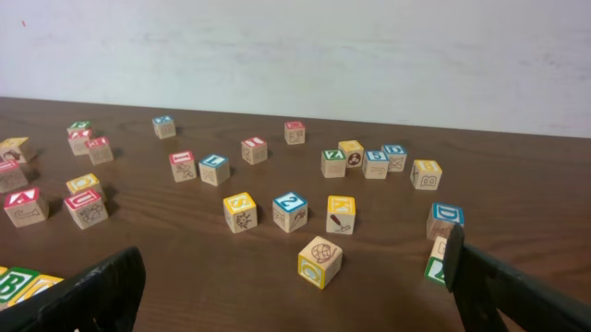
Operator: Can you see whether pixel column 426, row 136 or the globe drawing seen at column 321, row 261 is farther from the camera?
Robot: pixel column 426, row 136
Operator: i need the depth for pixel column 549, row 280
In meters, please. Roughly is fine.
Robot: 0.29 m
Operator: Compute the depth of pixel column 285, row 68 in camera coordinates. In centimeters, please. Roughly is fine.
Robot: 58 cm
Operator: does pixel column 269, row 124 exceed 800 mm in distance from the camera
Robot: nope
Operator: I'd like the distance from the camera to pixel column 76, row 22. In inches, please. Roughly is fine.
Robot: 24 in
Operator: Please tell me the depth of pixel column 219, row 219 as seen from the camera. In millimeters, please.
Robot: 358 mm
